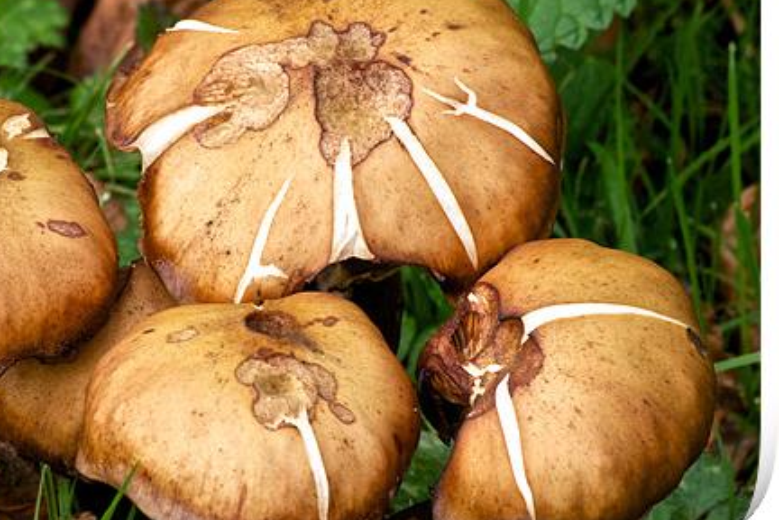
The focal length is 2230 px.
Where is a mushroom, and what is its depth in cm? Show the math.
Pixel: (338, 130)
Endpoints: (118, 145), (558, 102)
Size in pixels = sqrt((558 - 118)^2 + (145 - 102)^2) = 442 px
Physical size ≈ 8.1 cm
Distance = focal length * physical size / size in pixels = 2230 * 8.1 / 442 = 40.9 cm
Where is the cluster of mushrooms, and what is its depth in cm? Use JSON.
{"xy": [242, 255], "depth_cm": 40.0}
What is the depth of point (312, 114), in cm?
40.4
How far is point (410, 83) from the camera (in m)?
0.41
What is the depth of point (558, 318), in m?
0.39
